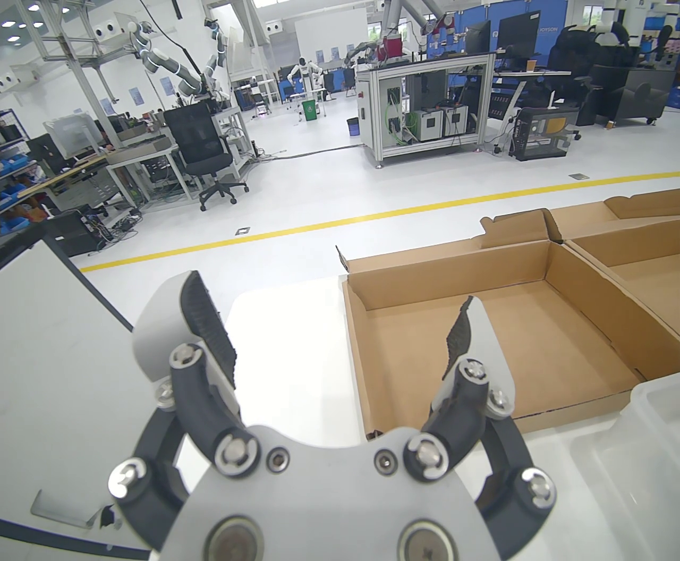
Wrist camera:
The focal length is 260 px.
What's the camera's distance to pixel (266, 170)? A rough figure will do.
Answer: Roughly 3.53 m
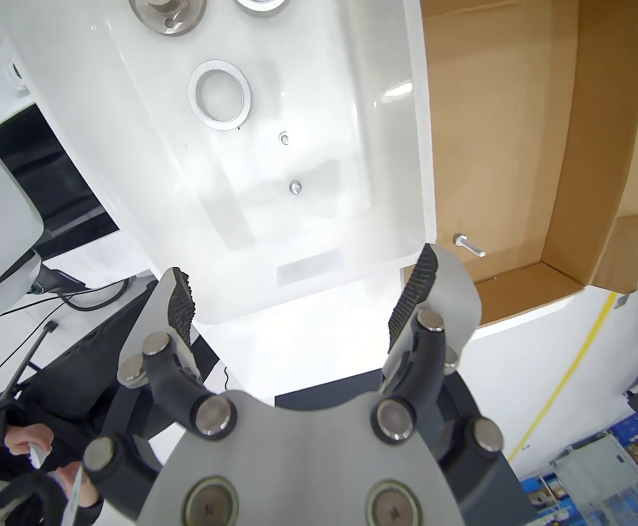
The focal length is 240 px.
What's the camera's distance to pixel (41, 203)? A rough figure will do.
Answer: Roughly 0.53 m
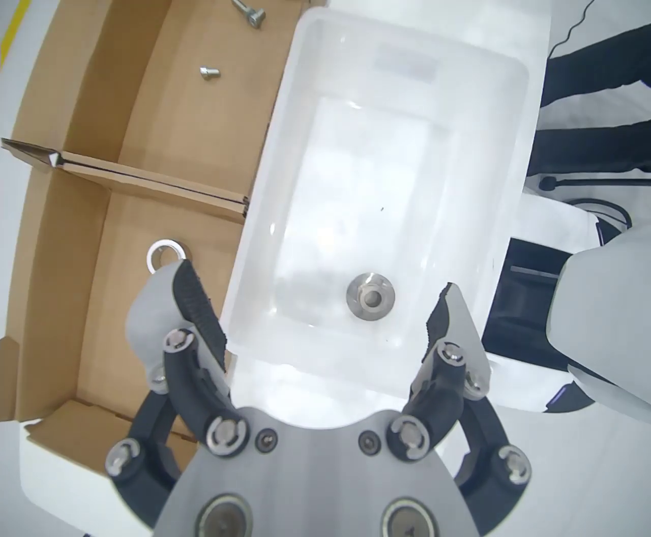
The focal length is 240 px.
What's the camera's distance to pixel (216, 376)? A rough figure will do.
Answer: Roughly 0.08 m
